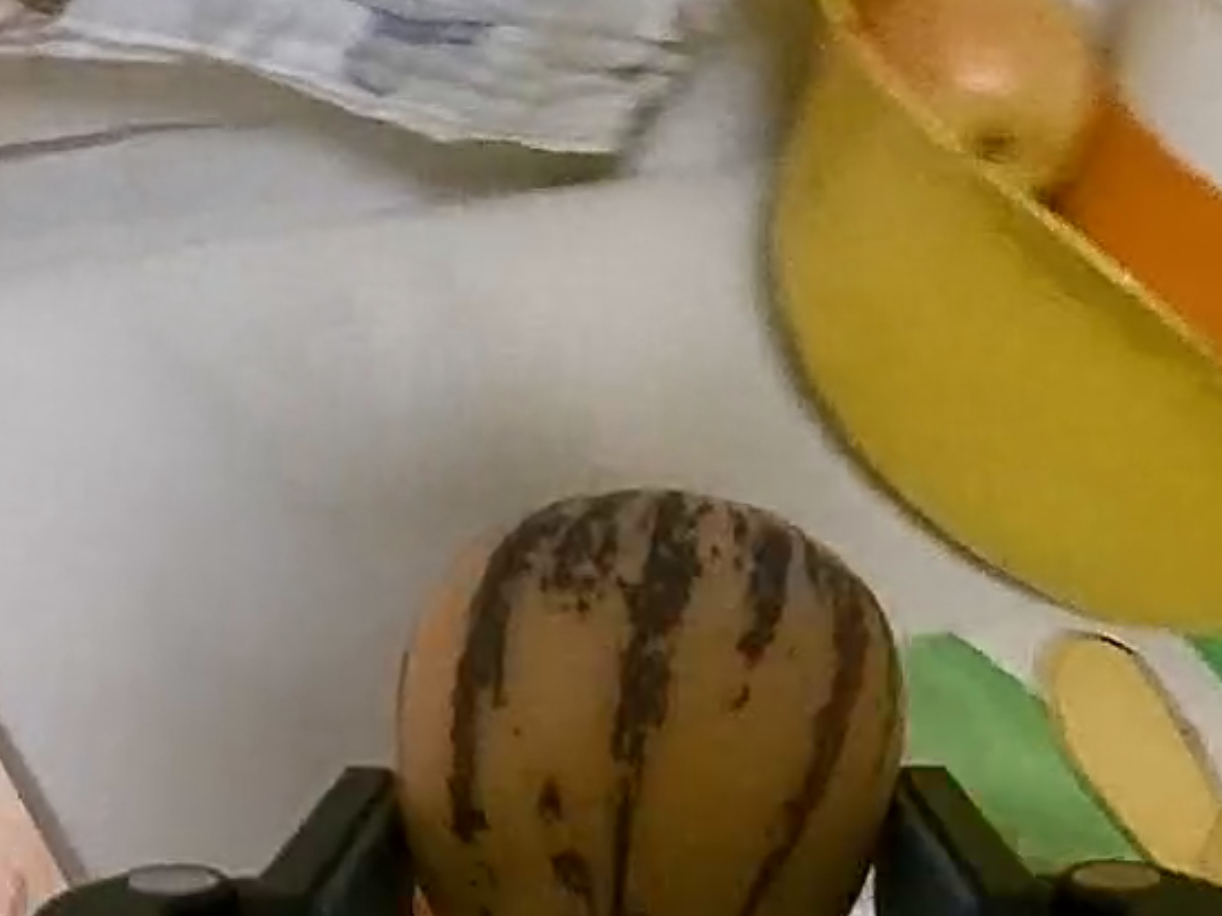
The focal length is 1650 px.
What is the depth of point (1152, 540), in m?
0.318
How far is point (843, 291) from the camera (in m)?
0.338
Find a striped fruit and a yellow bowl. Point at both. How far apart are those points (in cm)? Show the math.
Striped fruit: at (646, 710), depth ≈ 13.7 cm
Yellow bowl: at (1016, 389), depth ≈ 30.6 cm
Offset across the image ≈ 7.6 cm
Depth offset = 30.6 - 13.7 = 16.9 cm
Straight-line distance = √(offset across the image² + depth offset²) = √(7.6² + 16.9²) = 18.5 cm
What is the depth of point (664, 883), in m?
0.132
